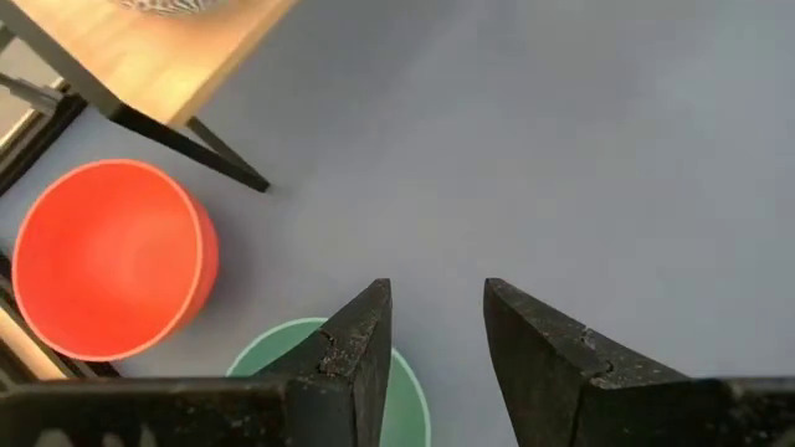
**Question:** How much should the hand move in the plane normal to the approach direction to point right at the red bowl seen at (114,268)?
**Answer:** left 26.8 cm, then down 10.2 cm

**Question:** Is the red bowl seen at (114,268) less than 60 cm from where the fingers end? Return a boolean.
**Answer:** true

